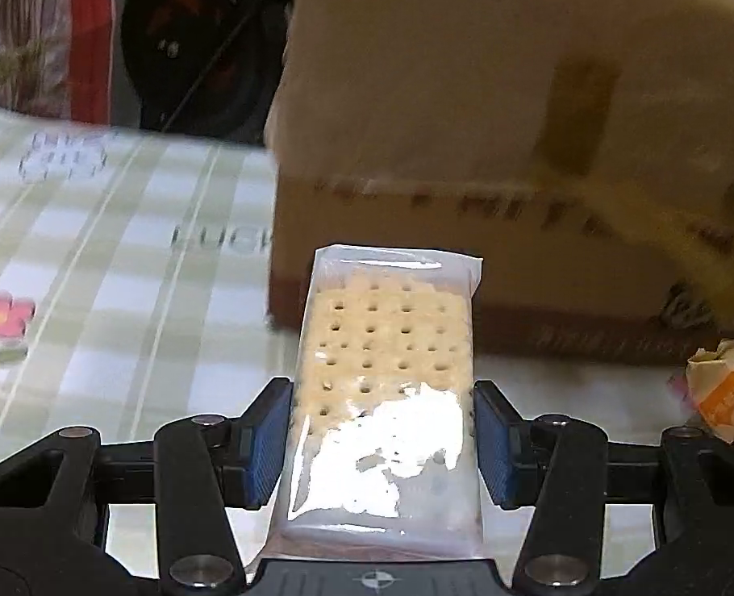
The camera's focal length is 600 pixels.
Estimate the depth separation of the spot at (58,211) relative to the spot at (91,380). Tell me briefly.
0.101 m more distance.
I'd like to know which is nearer the camera: the spot at (179,108) or the spot at (151,265). Tell me briefly.
The spot at (151,265), it seems.
Need the farther of the spot at (258,271) and the spot at (248,89) from the camera. Answer in a sentence.
The spot at (248,89) lies farther out.
Can you tell how far the spot at (39,455) is from the camera? Answer in a sentence.
It's 0.088 m away.
